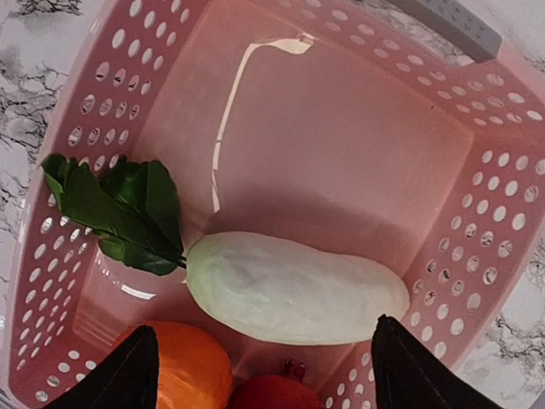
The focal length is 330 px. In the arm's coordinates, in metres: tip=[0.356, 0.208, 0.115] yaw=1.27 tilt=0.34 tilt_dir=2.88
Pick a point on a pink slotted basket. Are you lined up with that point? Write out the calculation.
Pink slotted basket: pixel (299, 122)
Going straight down, the gripper lands at: (262, 270)
Error right in the image: about 0.022 m
Error up in the image: about 0.071 m
Image right, in the arm's axes = (cos(yaw), sin(yaw)) = (cos(1.27), sin(1.27)) = (0.296, 0.955)
Image up, in the arm's axes = (-sin(yaw), cos(yaw)) = (-0.955, 0.296)
Move = error right * image right + error up * image up = 0.022 * (0.296, 0.955) + 0.071 * (-0.955, 0.296) = (-0.061, 0.042) m
Goal = tip + move = (0.356, 0.208) + (-0.061, 0.042) = (0.295, 0.250) m
Distance to move = sqrt((-0.061)^2 + 0.042^2) = 0.074 m
Lined up (within 0.02 m)? 0.074 >= 0.02, so no
